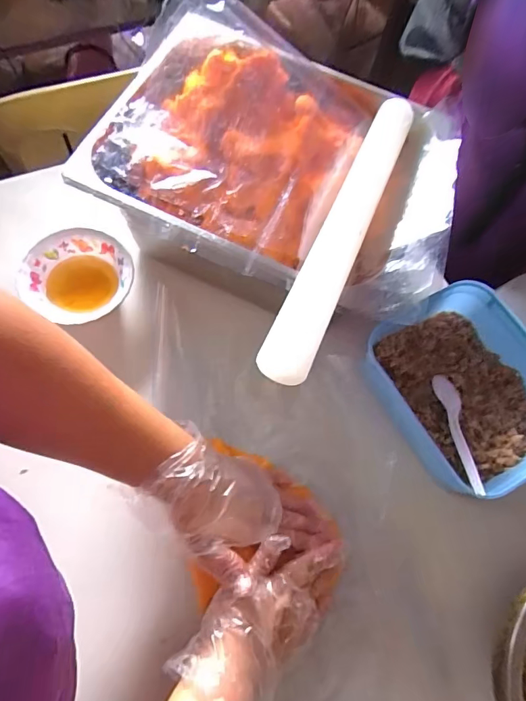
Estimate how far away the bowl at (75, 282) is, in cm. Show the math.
Edges: (17, 276), (134, 276)
Actual size ≈ 13.4 cm
Size in pixels = 134 - 17 = 117 px
Focal length ≈ 440 px
Distance from the camera = focal length × actual size / size in pixels = 440 × 13.4 / 117 = 50.4 cm
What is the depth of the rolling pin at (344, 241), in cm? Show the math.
Edges: (410, 103), (271, 381)
Actual size ≈ 28.2 cm
Size in pixels = √((410 - 271)² + (381 - 103)²) = 311 px
Distance from the camera = focal length × actual size / size in pixels = 440 × 28.2 / 311 = 39.9 cm
